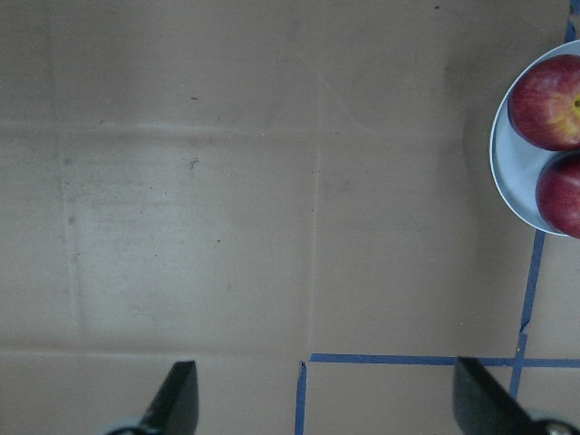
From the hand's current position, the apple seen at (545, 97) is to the right.
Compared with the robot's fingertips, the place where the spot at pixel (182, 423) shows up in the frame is lower.
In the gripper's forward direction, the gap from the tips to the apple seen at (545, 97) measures 7.6 inches.
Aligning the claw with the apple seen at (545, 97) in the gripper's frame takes 7.5 inches to the right and 5.3 inches up.
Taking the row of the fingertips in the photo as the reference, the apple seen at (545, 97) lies above it.
